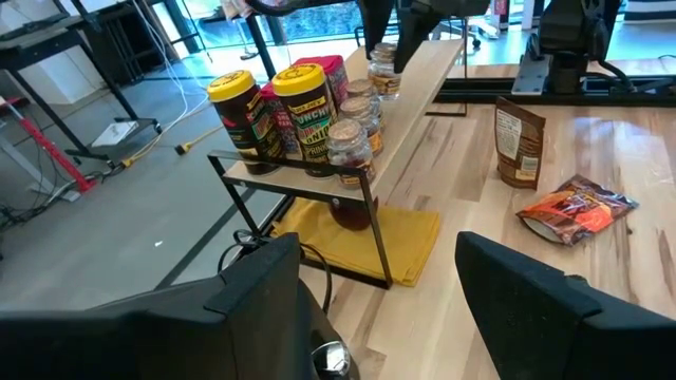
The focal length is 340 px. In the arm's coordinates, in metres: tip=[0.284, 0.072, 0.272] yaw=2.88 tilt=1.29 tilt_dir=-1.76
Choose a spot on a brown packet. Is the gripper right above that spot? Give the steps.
Brown packet: at (520, 125)
Going straight down, the gripper lands: below the image
Gap right in the image ≈ 0.185 m
Gap up in the image ≈ 0.321 m
Image right, in the arm's axes = (cos(yaw), sin(yaw)) = (cos(2.88), sin(2.88)) = (-0.966, 0.259)
Image up, in the arm's axes = (-sin(yaw), cos(yaw)) = (-0.259, -0.966)
Move = gap right * image right + gap up * image up = 0.185 * (-0.966, 0.259) + 0.321 * (-0.259, -0.966) = (-0.262, -0.262) m
Target = tip + move = (0.284, 0.072) + (-0.262, -0.262) = (0.022, -0.190) m
Length of the move = sqrt((-0.262)^2 + (-0.262)^2) = 0.371 m
Lined up (within 0.02 m)? 0.371 >= 0.02, so no
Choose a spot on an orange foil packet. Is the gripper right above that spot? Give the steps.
Orange foil packet: at (581, 209)
Going straight down, the gripper lands: below the image
Gap right in the image ≈ 0.236 m
Gap up in the image ≈ 0.246 m
Image right, in the arm's axes = (cos(yaw), sin(yaw)) = (cos(2.88), sin(2.88)) = (-0.966, 0.259)
Image up, in the arm's axes = (-sin(yaw), cos(yaw)) = (-0.259, -0.966)
Move = gap right * image right + gap up * image up = 0.236 * (-0.966, 0.259) + 0.246 * (-0.259, -0.966) = (-0.292, -0.177) m
Target = tip + move = (0.284, 0.072) + (-0.292, -0.177) = (-0.008, -0.105) m
Length of the move = sqrt((-0.292)^2 + (-0.177)^2) = 0.341 m
Lined up (within 0.02 m)? 0.341 >= 0.02, so no
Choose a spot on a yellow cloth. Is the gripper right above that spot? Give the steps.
Yellow cloth: at (409, 227)
Going straight down, the gripper lands: below the image
Gap right in the image ≈ 0.027 m
Gap up in the image ≈ 0.273 m
Image right, in the arm's axes = (cos(yaw), sin(yaw)) = (cos(2.88), sin(2.88)) = (-0.966, 0.259)
Image up, in the arm's axes = (-sin(yaw), cos(yaw)) = (-0.259, -0.966)
Move = gap right * image right + gap up * image up = 0.027 * (-0.966, 0.259) + 0.273 * (-0.259, -0.966) = (-0.097, -0.257) m
Target = tip + move = (0.284, 0.072) + (-0.097, -0.257) = (0.187, -0.185) m
Length of the move = sqrt((-0.097)^2 + (-0.257)^2) = 0.275 m
Lined up (within 0.02 m)? 0.275 >= 0.02, so no
